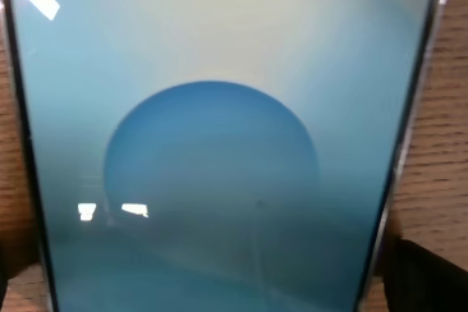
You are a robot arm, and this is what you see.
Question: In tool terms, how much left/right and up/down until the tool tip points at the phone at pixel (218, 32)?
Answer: Right by 0.4 centimetres, then up by 5.4 centimetres.

